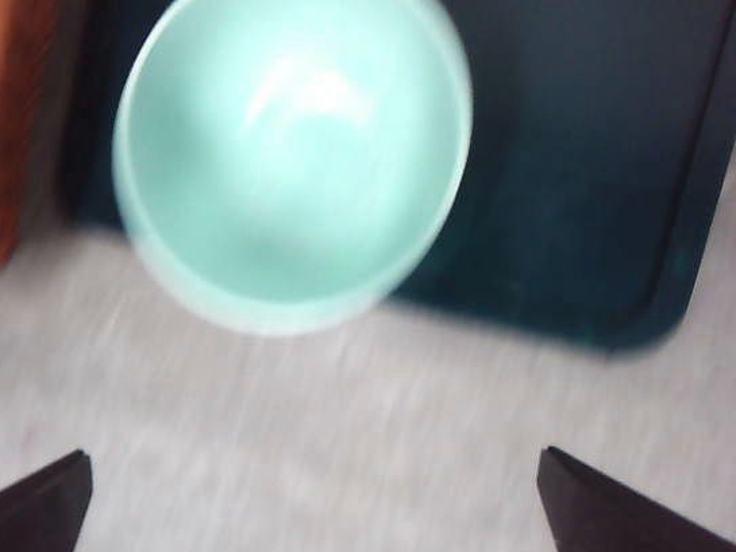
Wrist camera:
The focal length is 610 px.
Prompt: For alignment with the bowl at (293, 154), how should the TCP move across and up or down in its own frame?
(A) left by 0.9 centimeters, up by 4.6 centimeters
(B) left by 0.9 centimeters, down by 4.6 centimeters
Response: (A) left by 0.9 centimeters, up by 4.6 centimeters

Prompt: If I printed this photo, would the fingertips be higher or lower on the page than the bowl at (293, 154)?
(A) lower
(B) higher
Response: (A) lower

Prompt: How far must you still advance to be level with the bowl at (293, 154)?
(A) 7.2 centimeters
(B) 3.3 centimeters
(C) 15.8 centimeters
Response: (C) 15.8 centimeters

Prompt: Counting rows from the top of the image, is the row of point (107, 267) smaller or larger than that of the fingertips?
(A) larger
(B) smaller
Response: (B) smaller

